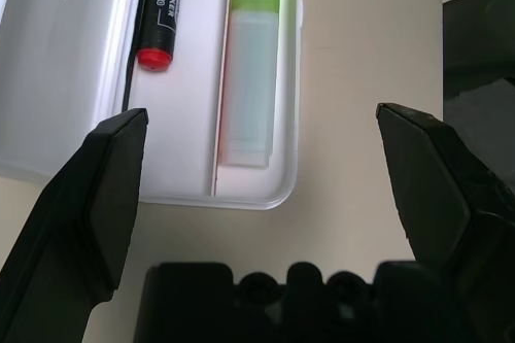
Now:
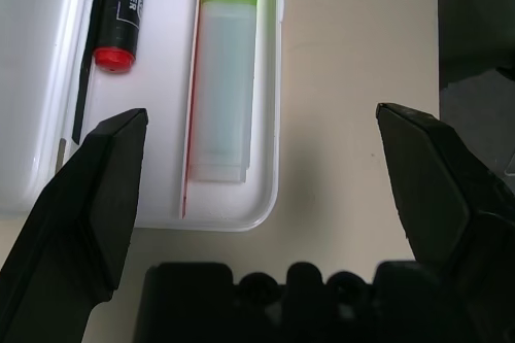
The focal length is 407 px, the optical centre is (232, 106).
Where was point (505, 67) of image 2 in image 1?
[513, 73]
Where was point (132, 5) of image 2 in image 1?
[170, 12]
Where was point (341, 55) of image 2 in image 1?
[354, 57]
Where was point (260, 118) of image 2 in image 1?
[281, 112]
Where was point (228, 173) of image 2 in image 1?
[253, 158]
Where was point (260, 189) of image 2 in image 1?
[281, 173]
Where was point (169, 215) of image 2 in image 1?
[202, 194]
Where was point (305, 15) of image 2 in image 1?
[322, 22]
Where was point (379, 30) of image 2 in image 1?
[388, 35]
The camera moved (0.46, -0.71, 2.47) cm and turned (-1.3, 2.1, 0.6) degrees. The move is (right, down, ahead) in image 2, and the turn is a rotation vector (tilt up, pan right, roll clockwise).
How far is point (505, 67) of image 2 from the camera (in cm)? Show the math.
Match in image 1: (513, 73)
Lens distortion: small
With the camera's turn undone = (513, 73) rotated by (1.3, -2.1, -0.6) degrees = (492, 62)
Shift in x = 492 - 505 = -13 px
Pixels from centre = 492 - 232 = 260 px
Depth = (focal length * move right - pixels from centre * move ahead) / shift = (407 * 0.46 - 260 * 2.47) / (-13) = (187.22 - 642.2) / (-13) = -454.98 / (-13) = 35.0 cm
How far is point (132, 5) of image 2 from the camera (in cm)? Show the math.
Match in image 1: (170, 12)
Lens distortion: small
With the camera's turn undone = (170, 12) rotated by (1.3, -2.1, -0.6) degrees = (153, 2)
Shift in x = 153 - 132 = 21 px
Pixels from centre = 153 - 232 = -79 px
Depth = (focal length * move right - pixels from centre * move ahead) / shift = (407 * 0.46 - (-79) * 2.47) / 21 = (187.22 - (-195.13)) / 21 = 382.35 / 21 = 18.2 cm
